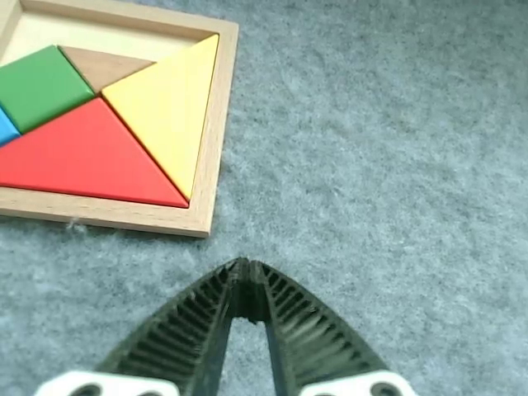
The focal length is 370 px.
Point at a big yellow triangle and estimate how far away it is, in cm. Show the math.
Position in the image: (160, 101)
Edge pixels: (106, 100), (204, 117)
Span in pixels = √((204 - 106)² + (117 - 100)²) = 99 px
Real span ≈ 4.5 cm
Distance from the camera = focal length · real span / span in pixels = 370 · 4.5 / 99 = 16.8 cm
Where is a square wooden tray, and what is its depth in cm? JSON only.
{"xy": [118, 28], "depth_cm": 19.8}
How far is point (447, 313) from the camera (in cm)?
17.1
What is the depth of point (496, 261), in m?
0.186
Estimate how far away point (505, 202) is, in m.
0.200
